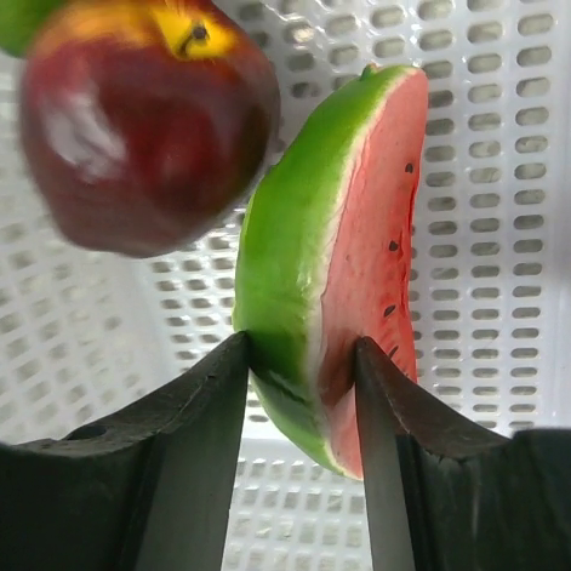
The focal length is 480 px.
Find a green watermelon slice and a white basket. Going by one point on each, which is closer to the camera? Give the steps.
Green watermelon slice: pixel (323, 272), depth ≈ 12.0 cm
White basket: pixel (554, 291), depth ≈ 18.8 cm
Compare the depths: 12.0 < 18.8
Closer: green watermelon slice
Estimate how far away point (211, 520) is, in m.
0.097
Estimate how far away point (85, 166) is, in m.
0.124
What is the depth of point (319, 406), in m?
0.134
